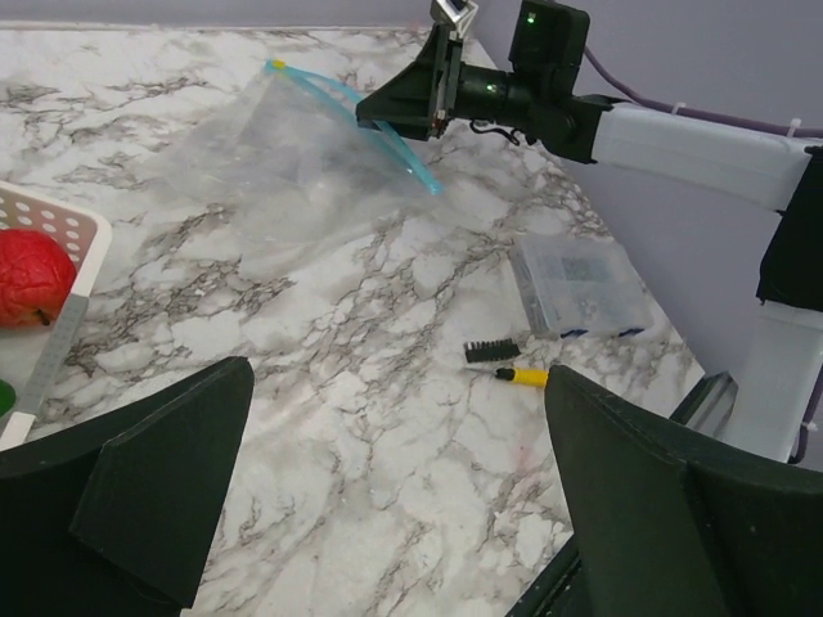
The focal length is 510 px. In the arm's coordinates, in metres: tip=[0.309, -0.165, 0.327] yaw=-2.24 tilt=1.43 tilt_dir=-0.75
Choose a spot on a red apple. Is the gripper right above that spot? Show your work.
Red apple: at (39, 273)
Spot straight below the gripper: (216, 518)
Offset right in the image ≈ -0.150 m
Offset up in the image ≈ 0.132 m
Image right, in the arm's axes = (cos(yaw), sin(yaw)) = (cos(-2.24), sin(-2.24)) = (-0.620, -0.784)
Image up, in the arm's axes = (-sin(yaw), cos(yaw)) = (0.784, -0.620)
Move = offset right · image right + offset up · image up = -0.150 · (-0.620, -0.784) + 0.132 · (0.784, -0.620) = (0.196, 0.036) m
Target = tip + move = (0.309, -0.165) + (0.196, 0.036) = (0.505, -0.129) m
Length of the move = √(0.196² + 0.036²) = 0.199 m
Lined up (within 0.02 m)? 0.199 ≥ 0.02, so no
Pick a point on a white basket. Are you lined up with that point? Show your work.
White basket: at (70, 221)
Spot straight below the gripper: (216, 518)
Offset right in the image ≈ -0.145 m
Offset up in the image ≈ 0.174 m
Image right, in the arm's axes = (cos(yaw), sin(yaw)) = (cos(-2.24), sin(-2.24)) = (-0.620, -0.784)
Image up, in the arm's axes = (-sin(yaw), cos(yaw)) = (0.784, -0.620)
Move = offset right · image right + offset up · image up = -0.145 · (-0.620, -0.784) + 0.174 · (0.784, -0.620) = (0.226, 0.006) m
Target = tip + move = (0.309, -0.165) + (0.226, 0.006) = (0.535, -0.159) m
Length of the move = √(0.226² + 0.006²) = 0.226 m
Lined up (within 0.02 m)? 0.226 ≥ 0.02, so no
